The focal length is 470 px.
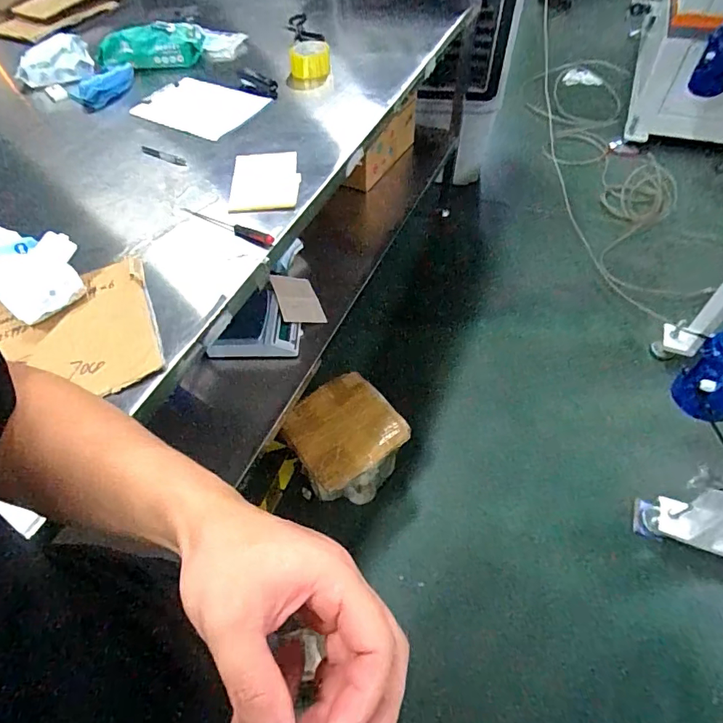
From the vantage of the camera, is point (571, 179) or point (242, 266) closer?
point (242, 266)

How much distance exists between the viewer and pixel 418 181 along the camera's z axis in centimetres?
162.6

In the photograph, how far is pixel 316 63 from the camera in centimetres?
114.9

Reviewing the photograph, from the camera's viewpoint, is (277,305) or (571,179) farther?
(571,179)

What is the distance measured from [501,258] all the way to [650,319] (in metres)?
0.543

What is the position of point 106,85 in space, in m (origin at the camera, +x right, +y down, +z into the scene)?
(-0.652, -0.705, 1.132)

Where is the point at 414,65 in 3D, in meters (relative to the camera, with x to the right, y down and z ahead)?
(0.126, -0.734, 1.164)

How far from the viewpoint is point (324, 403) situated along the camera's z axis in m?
1.256

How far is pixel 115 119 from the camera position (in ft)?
3.768

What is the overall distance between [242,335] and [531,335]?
1088 mm

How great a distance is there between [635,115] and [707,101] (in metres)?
0.304

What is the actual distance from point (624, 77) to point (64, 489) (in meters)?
2.786

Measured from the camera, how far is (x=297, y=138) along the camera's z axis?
0.974 metres

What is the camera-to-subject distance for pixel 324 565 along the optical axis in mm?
225

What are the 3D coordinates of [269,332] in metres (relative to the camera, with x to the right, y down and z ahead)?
(-0.237, -0.073, 1.165)

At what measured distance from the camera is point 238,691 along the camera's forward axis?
0.199m

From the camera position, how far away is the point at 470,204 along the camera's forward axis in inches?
76.80

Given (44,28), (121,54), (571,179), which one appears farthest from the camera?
(571,179)

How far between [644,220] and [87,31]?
79.69 inches

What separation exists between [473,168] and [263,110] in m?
1.162

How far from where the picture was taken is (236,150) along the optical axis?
3.173ft

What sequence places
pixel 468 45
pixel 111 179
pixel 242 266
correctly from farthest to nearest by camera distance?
pixel 468 45 → pixel 111 179 → pixel 242 266

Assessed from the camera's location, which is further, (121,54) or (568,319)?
(568,319)
